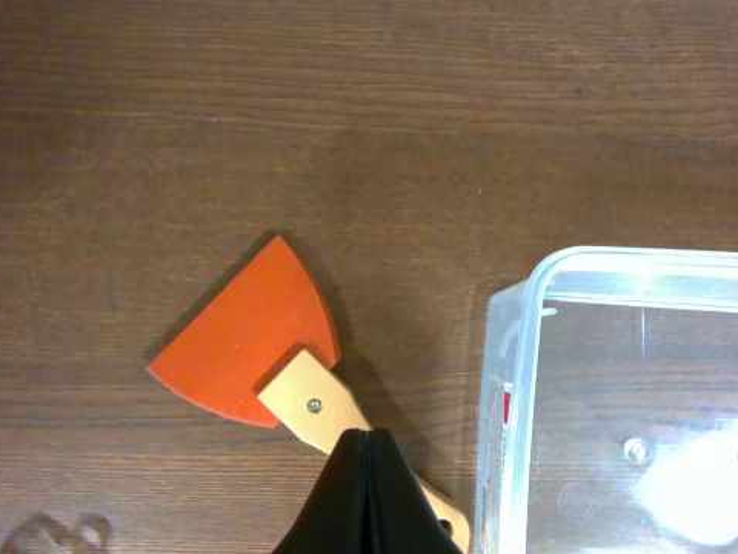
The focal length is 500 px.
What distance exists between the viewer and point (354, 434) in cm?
8.8

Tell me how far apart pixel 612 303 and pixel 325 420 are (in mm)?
166

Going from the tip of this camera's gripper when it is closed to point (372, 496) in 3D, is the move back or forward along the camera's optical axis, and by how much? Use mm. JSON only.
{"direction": "back", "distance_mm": 26}

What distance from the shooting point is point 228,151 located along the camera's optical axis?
0.27 metres

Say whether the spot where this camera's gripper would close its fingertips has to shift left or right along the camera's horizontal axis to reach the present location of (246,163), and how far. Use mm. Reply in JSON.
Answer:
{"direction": "left", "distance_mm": 66}

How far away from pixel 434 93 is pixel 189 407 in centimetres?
21.6

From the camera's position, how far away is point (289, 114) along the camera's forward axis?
0.28m

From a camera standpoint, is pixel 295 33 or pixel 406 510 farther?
pixel 295 33

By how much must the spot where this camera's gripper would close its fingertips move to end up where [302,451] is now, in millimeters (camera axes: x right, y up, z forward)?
(-35, -58, 167)

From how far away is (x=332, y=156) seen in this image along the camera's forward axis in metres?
0.27

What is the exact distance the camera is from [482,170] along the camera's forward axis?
10.82 inches

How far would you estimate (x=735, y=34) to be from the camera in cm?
28.4

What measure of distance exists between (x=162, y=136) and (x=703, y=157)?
0.991ft

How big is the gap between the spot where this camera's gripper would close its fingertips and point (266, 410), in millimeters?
167

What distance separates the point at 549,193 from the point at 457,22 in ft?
0.36

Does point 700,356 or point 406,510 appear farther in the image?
point 700,356

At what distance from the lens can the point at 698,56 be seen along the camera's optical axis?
11.11 inches

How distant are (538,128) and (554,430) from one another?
165 mm

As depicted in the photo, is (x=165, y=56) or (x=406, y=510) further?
(x=165, y=56)

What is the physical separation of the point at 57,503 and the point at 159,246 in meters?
0.14

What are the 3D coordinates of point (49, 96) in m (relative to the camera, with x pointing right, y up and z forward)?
(-0.176, 0.100, 0.274)

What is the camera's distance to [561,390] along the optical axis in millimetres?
267

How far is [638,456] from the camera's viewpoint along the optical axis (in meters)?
0.27

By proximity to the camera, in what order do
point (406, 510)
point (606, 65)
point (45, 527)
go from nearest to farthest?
point (406, 510) < point (45, 527) < point (606, 65)

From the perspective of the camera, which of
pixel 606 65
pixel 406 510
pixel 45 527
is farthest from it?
pixel 606 65

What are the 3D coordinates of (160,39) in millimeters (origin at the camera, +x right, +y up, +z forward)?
(-116, 132, 277)

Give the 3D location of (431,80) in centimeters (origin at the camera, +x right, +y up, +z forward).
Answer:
(3.5, 10.9, 27.8)
